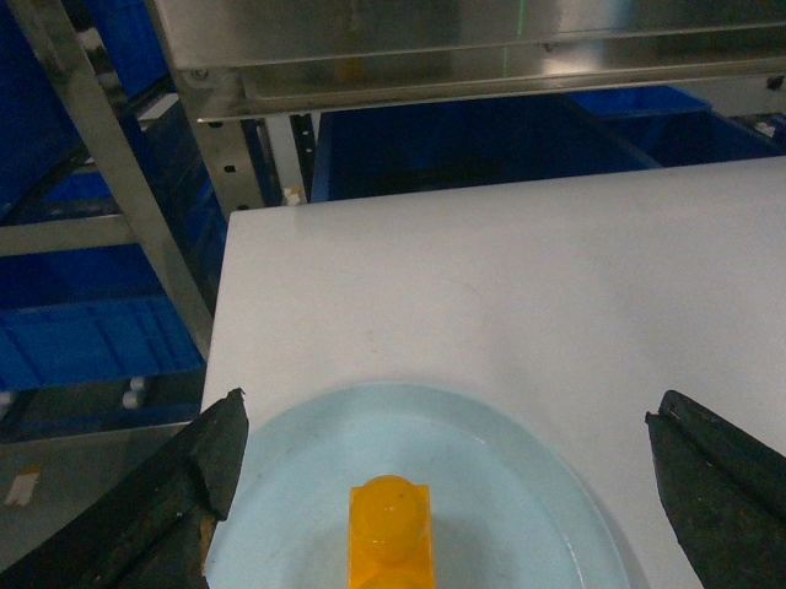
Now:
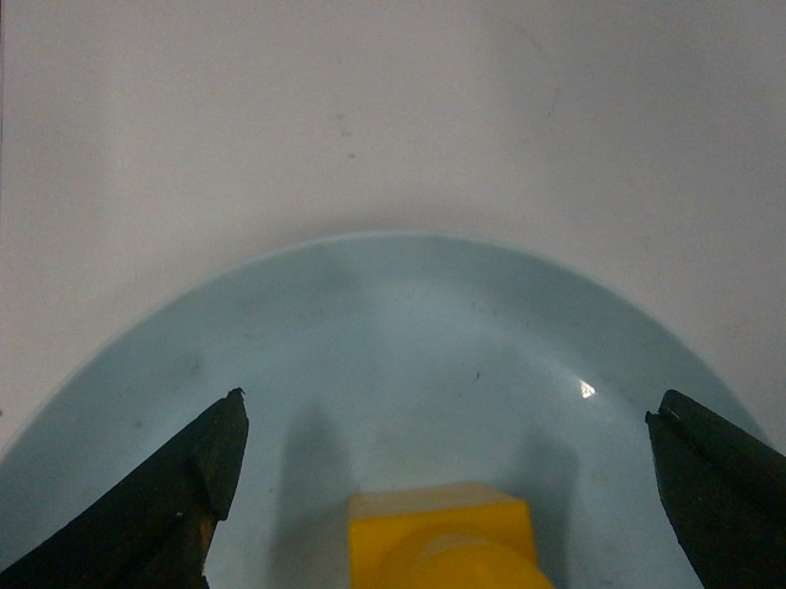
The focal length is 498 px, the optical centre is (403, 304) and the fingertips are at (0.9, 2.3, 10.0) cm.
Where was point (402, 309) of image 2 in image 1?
[388, 425]
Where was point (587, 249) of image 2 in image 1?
[501, 395]
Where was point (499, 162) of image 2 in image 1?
[453, 351]
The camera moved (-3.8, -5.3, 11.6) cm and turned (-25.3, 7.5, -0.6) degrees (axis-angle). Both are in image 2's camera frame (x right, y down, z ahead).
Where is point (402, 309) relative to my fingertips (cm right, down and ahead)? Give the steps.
Match in image 1: (388, 425)
Lens distortion: small
Corrected for the turn = (388, 425) rotated by (25.3, -7.5, 0.6) degrees = (321, 201)
Parallax in y = 201 - 309 = -108 px
Pixels from centre = 201 - 304 = -103 px
Depth = (focal length * move down - pixels from centre * move ahead) / parallax = (498 * (-5.3) - (-103) * 11.6) / (-108) = (-2639.4 - (-1194.8)) / (-108) = -1444.6 / (-108) = 13.4 cm
Right of the camera = (x - centre x) * depth / focal length = (402 - 403) * 13.4 / 498 = 0.0 cm
Down from the camera = (y - centre y) * depth / focal length = (309 - 304) * 13.4 / 498 = 0.1 cm
From the fingertips = (right, down, depth) - fingertips = (0.0, 0.1, 13.4) - (0.9, 2.3, 10.0) = (-0.9, -2.2, 3.4) cm
Between the fingers? no
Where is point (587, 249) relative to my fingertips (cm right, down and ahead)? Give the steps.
Match in image 1: (501, 395)
Lens distortion: small
Corrected for the turn = (501, 395) rotated by (25.3, -7.5, 0.6) degrees = (435, 172)
Parallax in x = 435 - 587 = -152 px
Pixels from centre = 435 - 403 = 32 px
Depth = (focal length * move right - pixels from centre * move ahead) / parallax = (498 * (-3.8) - 32 * 11.6) / (-152) = (-1892.4 - 371.2) / (-152) = -2263.6 / (-152) = 14.9 cm
Right of the camera = (x - centre x) * depth / focal length = (587 - 403) * 14.9 / 498 = 5.5 cm
Down from the camera = (y - centre y) * depth / focal length = (249 - 304) * 14.9 / 498 = -1.6 cm
From the fingertips = (right, down, depth) - fingertips = (5.5, -1.6, 14.9) - (0.9, 2.3, 10.0) = (4.6, -3.9, 4.9) cm
Between the fingers? no
